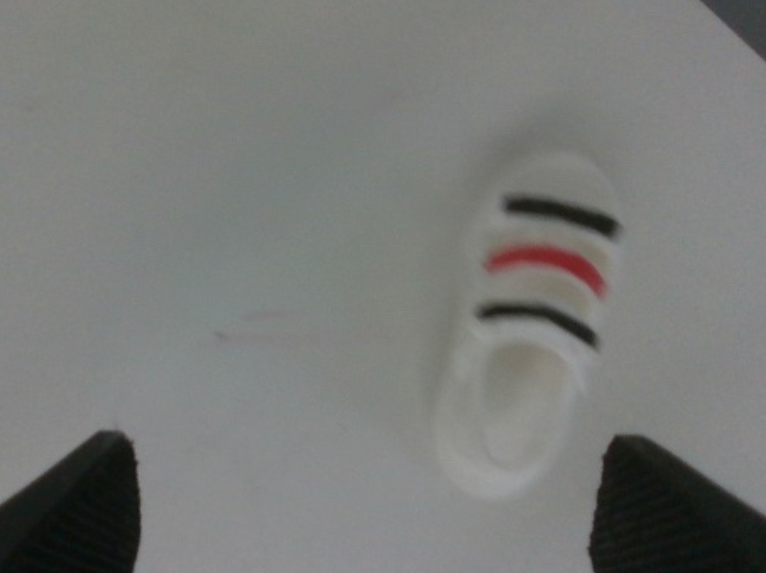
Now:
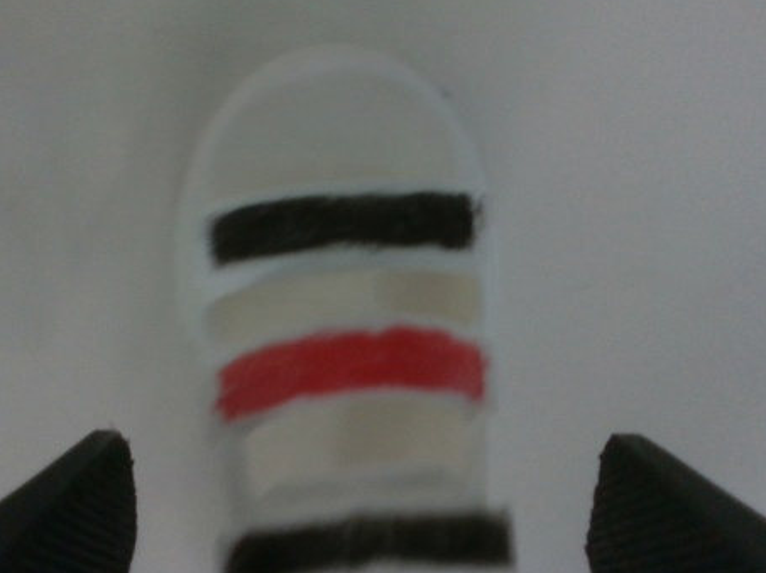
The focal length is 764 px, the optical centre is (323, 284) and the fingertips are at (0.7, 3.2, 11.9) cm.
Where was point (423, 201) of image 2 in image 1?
[596, 215]
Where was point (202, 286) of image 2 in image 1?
[491, 221]
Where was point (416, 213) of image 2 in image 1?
[593, 218]
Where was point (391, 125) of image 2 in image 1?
[588, 185]
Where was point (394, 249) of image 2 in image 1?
[581, 226]
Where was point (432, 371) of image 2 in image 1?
[585, 276]
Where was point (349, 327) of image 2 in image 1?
[555, 247]
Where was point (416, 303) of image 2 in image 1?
[585, 248]
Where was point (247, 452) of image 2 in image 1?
[493, 286]
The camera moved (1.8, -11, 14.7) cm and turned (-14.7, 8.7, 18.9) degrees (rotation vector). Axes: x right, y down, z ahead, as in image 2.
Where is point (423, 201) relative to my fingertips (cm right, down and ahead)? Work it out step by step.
In image 1: (596, 215)
Lens distortion: small
Without the rotation = (596, 215) rotated by (14.7, -8.7, -18.9) degrees = (416, -53)
Disparity in y = -53 − 201 = -254 px
Pixels from centre = -53 − 284 = -337 px
Depth = (focal length × move down − pixels from centre × move ahead) ÷ disparity = (764 × (-11) − (-337) × 14.7) ÷ (-254) = (-8404 − (-4953.9)) ÷ (-254) = -3450.1 ÷ (-254) = 13.6 cm
Right of the camera = (x − centre x) × depth ÷ focal length = (423 − 323) × 13.6 ÷ 764 = 1.8 cm
Down from the camera = (y − centre y) × depth ÷ focal length = (201 − 284) × 13.6 ÷ 764 = -1.5 cm
Offset = (right, down, depth) − fingertips = (1.8, -1.5, 13.6) − (0.7, 3.2, 11.9) = (1.1, -4.7, 1.7) cm
Between the fingers? no
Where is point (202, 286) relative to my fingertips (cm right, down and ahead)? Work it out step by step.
In image 1: (491, 221)
Lens distortion: small
Without the rotation = (491, 221) rotated by (14.7, -8.7, -18.9) degrees = (317, -14)
Disparity in y = -14 − 286 = -300 px
Pixels from centre = -14 − 284 = -298 px
Depth = (focal length × move down − pixels from centre × move ahead) ÷ disparity = (764 × (-11) − (-298) × 14.7) ÷ (-300) = (-8404 − (-4380.6)) ÷ (-300) = -4023.4 ÷ (-300) = 13.4 cm
Right of the camera = (x − centre x) × depth ÷ focal length = (202 − 323) × 13.4 ÷ 764 = -2.1 cm
Down from the camera = (y − centre y) × depth ÷ focal length = (286 − 284) × 13.4 ÷ 764 = 0.0 cm
Offset = (right, down, depth) − fingertips = (-2.1, 0.0, 13.4) − (0.7, 3.2, 11.9) = (-2.8, -3.2, 1.5) cm
Between the fingers? no
